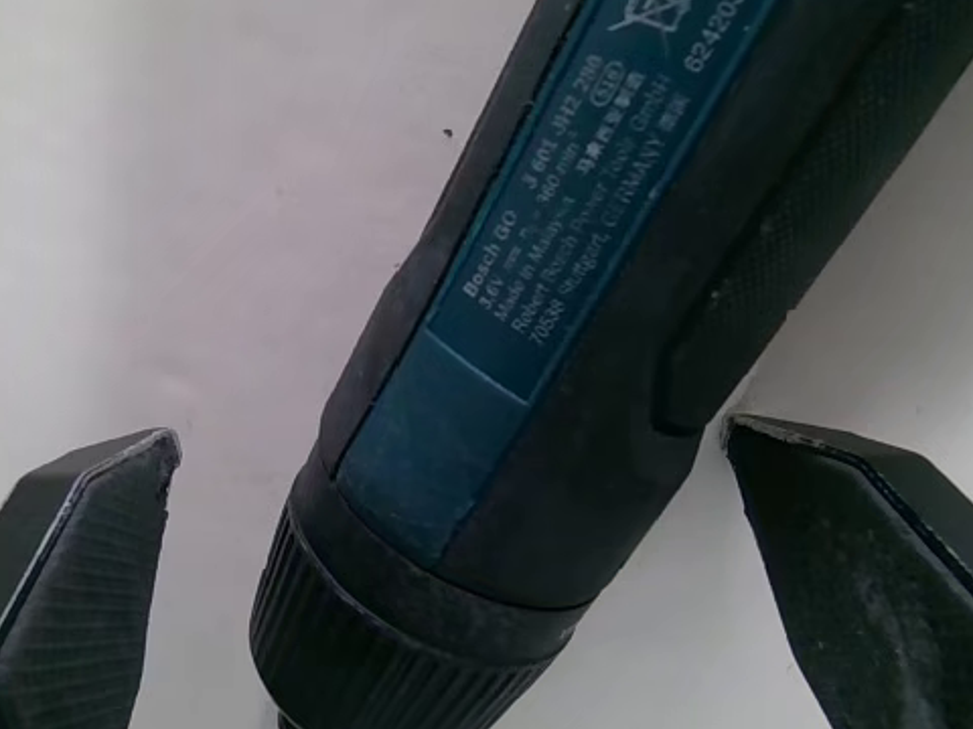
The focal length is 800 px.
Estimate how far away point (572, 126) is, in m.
0.069
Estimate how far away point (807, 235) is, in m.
0.070
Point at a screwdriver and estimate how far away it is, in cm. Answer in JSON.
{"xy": [714, 88], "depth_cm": 6.3}
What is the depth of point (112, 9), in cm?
10.8
